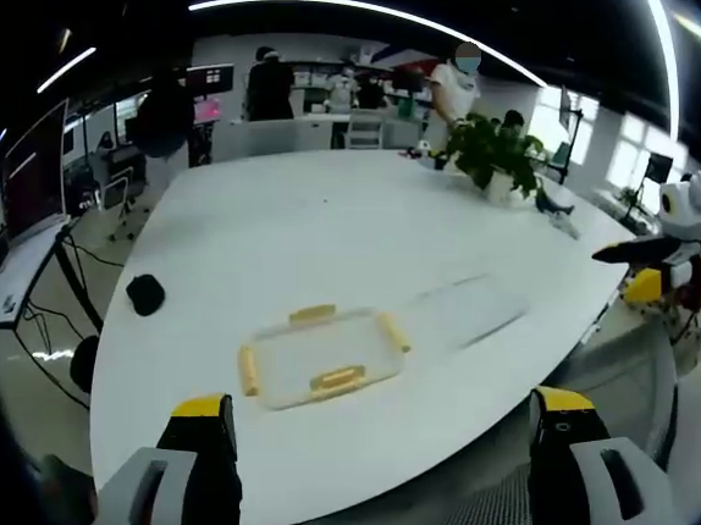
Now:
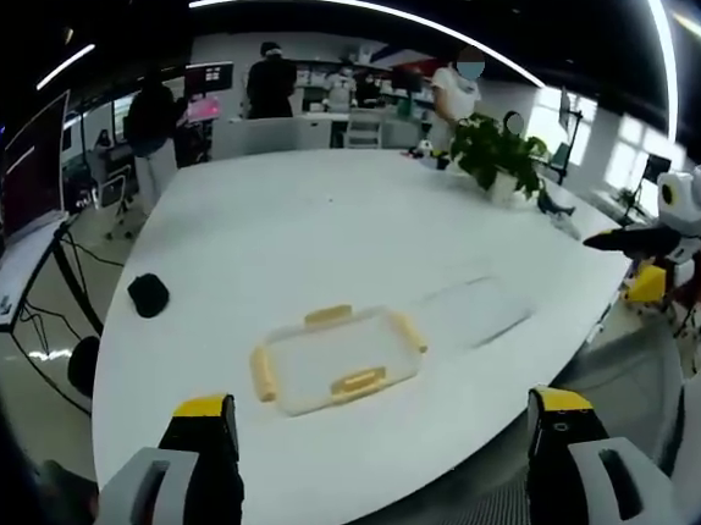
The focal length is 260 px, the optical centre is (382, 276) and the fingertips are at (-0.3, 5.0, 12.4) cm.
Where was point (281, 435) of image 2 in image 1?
[267, 429]
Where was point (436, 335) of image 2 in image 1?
[424, 334]
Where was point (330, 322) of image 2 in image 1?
[313, 322]
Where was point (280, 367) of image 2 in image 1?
[264, 363]
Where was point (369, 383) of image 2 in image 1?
[348, 381]
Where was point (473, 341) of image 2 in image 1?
[462, 340]
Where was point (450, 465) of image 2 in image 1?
[437, 460]
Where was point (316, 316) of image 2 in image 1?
[300, 315]
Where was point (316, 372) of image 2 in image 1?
[299, 370]
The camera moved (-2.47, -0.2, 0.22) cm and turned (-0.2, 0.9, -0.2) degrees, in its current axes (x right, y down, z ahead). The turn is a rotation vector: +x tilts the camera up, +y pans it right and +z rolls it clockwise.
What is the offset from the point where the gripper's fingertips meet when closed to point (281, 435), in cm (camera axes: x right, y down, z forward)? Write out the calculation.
Match in image 1: (267, 429)
Lens distortion: too large to triangulate
Estimated depth ~ 20.8 cm
Right of the camera ~ -10.0 cm
Down from the camera ~ 15.8 cm
Offset = (right, down, depth) - fingertips = (-10.0, 15.8, 20.8) - (-0.3, 5.0, 12.4) = (-9.7, 10.8, 8.4) cm
Between the fingers? no
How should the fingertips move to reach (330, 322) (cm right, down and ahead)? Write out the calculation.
Match in image 1: (313, 322)
Lens distortion: too large to triangulate
Estimated depth ~ 33.3 cm
Right of the camera ~ -6.9 cm
Down from the camera ~ 6.1 cm
Offset = (right, down, depth) - fingertips = (-6.9, 6.1, 33.3) - (-0.3, 5.0, 12.4) = (-6.6, 1.1, 20.9) cm
Between the fingers? no
